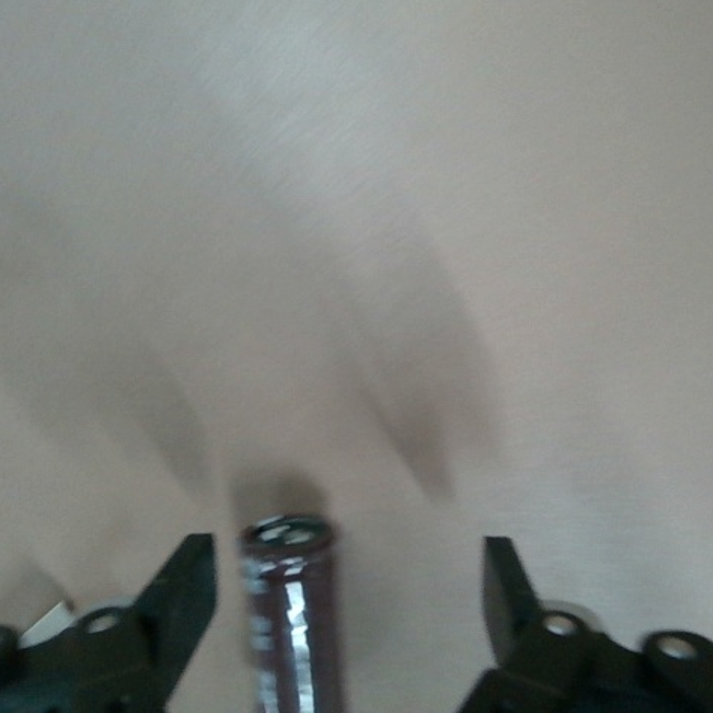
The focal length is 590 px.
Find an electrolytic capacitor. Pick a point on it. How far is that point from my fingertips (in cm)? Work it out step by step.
Where the fingertips would meet: at (348, 578), depth ~ 16.4 cm
Electrolytic capacitor: at (287, 550), depth ~ 16.6 cm
Ahead = object depth - fingertip depth = 16.6 - 16.4 = 0.2 cm
Right of the fingertips ~ -1.7 cm
Down from the fingertips ~ -0.7 cm
Total distance = sqrt(ahead**2 + right**2 + down**2) = sqrt(0.2**2 + (-1.7)**2 + (-0.7)**2) = 1.8 cm
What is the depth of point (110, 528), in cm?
18.9
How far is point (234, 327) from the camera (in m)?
0.181
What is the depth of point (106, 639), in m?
0.105
